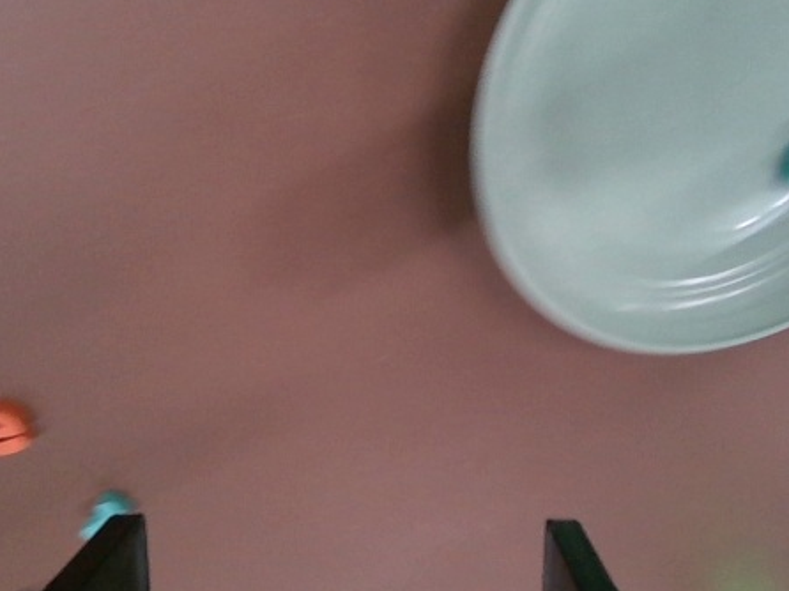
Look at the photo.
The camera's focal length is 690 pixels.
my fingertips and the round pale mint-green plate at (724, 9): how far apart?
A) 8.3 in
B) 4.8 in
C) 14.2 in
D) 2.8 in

A)

